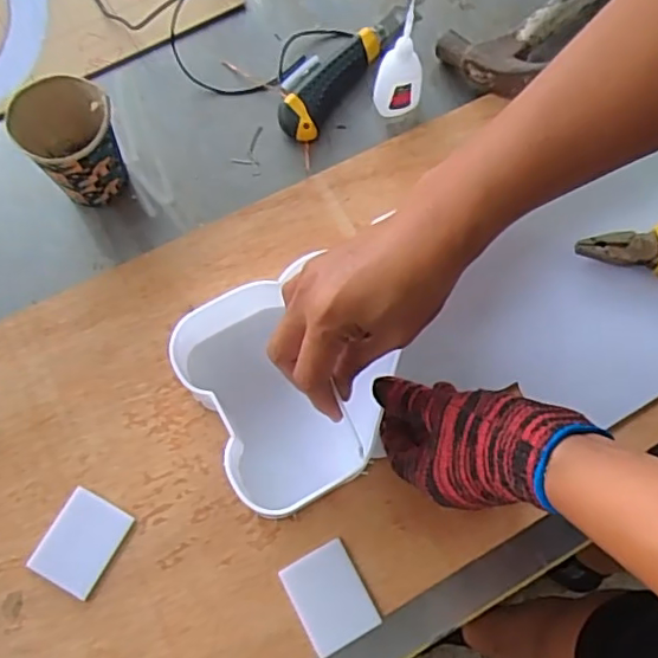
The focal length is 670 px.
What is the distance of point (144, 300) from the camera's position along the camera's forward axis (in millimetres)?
548

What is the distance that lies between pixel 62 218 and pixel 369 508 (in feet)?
1.193

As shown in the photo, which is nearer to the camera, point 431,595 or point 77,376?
point 431,595

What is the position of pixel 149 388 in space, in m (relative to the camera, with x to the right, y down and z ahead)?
(-0.140, 0.046, 0.526)

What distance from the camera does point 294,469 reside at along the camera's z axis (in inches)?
19.74

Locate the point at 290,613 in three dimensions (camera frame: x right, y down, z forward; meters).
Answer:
(-0.027, 0.200, 0.475)

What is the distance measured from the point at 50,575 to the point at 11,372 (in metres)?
0.158

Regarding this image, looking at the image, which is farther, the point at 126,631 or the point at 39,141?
the point at 39,141

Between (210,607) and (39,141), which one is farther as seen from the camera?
(39,141)

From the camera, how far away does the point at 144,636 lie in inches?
18.51

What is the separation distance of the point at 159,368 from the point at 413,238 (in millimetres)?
248

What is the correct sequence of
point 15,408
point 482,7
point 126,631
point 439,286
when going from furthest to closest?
point 482,7 > point 15,408 > point 126,631 > point 439,286

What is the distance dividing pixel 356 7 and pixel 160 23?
0.192 metres

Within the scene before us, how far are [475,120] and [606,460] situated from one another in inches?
14.13

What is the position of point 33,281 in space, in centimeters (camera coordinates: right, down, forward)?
(-25.2, -4.1, 57.8)

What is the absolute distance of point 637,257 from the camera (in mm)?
540

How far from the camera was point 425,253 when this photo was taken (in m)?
0.379

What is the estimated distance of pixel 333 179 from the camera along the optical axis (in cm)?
58.4

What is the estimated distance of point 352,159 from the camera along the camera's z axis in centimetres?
59.0

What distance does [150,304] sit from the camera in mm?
547

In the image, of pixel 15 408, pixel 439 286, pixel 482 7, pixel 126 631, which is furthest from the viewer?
pixel 482 7

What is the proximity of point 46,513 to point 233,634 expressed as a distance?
6.38 inches

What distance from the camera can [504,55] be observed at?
59.6 centimetres
